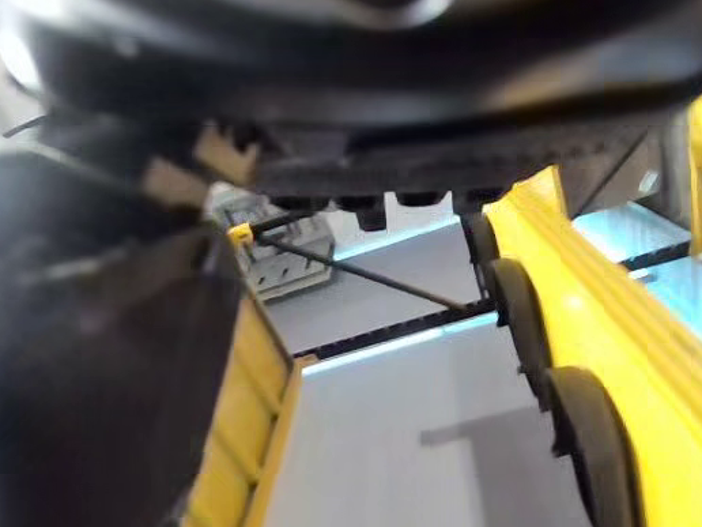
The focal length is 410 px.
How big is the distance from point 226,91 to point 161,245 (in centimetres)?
2.1

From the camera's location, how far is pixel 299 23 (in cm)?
4.7

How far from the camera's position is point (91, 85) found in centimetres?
5.1

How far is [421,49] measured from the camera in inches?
1.92

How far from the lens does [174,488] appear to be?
61 mm

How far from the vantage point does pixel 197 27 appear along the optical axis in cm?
4.7

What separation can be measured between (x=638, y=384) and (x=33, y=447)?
34.2cm

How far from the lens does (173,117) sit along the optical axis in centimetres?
5.3

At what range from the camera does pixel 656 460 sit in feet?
0.94

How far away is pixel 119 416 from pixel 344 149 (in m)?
0.05

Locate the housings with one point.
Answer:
[595, 462]

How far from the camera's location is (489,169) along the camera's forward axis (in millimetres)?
67

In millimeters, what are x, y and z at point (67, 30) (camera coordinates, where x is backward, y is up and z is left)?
(-48, 26, 32)

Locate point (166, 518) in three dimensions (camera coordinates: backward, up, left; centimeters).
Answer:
(-6.0, -3.9, 2.8)

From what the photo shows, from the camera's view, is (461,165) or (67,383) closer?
(67,383)
